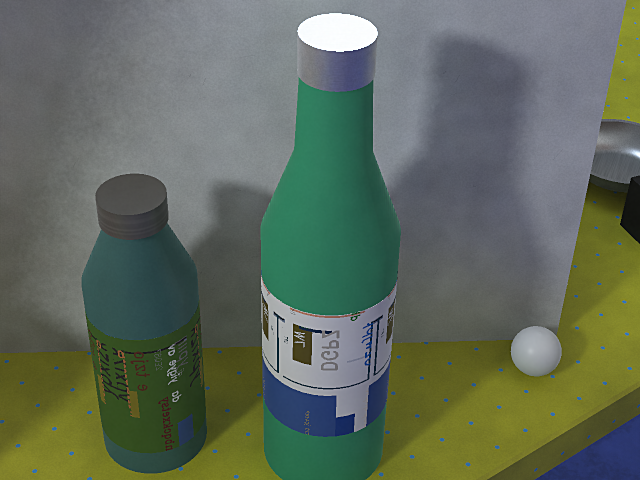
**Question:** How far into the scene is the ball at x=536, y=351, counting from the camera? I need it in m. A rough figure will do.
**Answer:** About 0.59 m.

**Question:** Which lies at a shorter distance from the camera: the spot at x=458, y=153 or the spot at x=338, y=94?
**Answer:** The nearer one is the spot at x=338, y=94.

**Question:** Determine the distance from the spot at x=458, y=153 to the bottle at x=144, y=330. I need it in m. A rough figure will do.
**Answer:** I get 0.18 m.

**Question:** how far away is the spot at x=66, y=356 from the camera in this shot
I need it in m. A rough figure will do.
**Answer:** Roughly 0.61 m.

